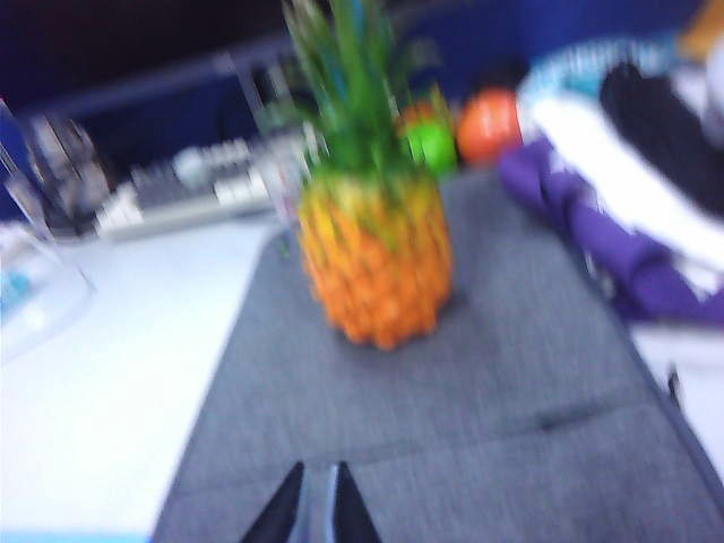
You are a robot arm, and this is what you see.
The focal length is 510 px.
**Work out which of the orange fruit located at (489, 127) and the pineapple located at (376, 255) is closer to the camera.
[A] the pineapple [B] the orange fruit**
A

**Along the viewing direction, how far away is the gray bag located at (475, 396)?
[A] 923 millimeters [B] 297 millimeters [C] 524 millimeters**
B

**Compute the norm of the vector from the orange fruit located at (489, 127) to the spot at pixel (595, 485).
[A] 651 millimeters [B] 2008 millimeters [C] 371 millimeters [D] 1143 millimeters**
C

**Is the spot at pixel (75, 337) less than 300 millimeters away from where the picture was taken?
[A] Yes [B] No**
B

